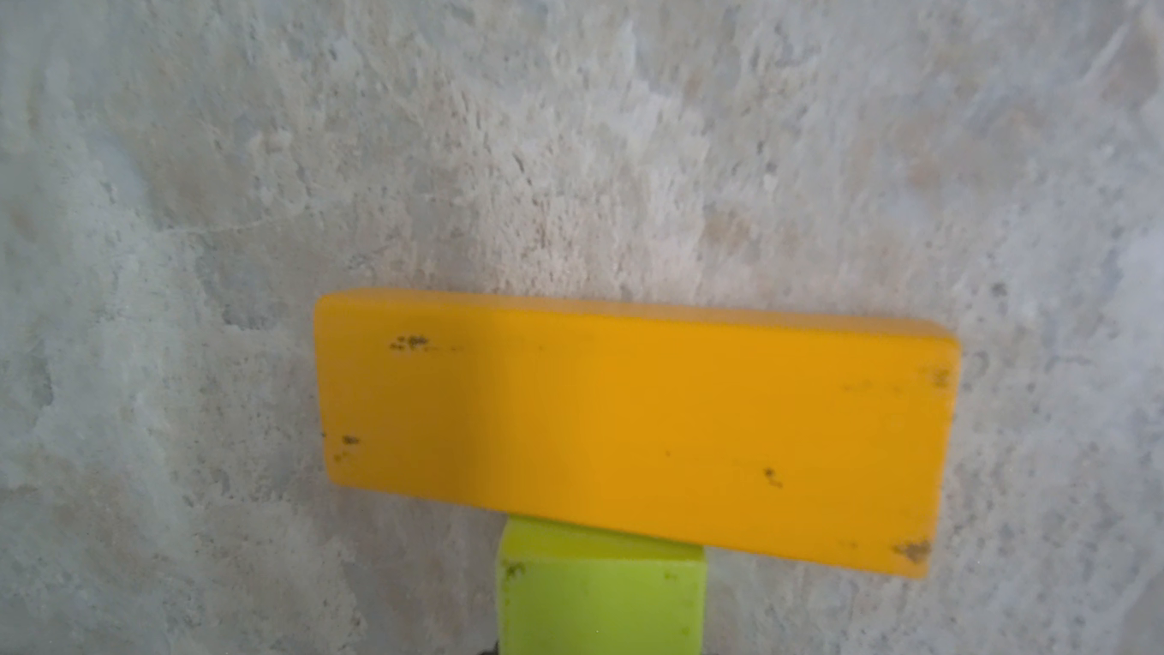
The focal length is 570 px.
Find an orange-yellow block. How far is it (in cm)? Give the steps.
Location: (742, 429)
Edge pixels: (609, 529), (642, 305)
Span in the image = sqrt((642 - 609)**2 + (529 - 305)**2) = 226 px
Real span ~ 3.0 cm
Distance = focal length * real span / span in the image = 570 * 3.0 / 226 = 7.6 cm
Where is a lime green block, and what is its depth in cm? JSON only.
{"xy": [599, 593], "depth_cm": 7.7}
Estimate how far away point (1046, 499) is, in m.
0.080
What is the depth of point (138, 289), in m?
0.114
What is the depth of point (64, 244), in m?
0.116
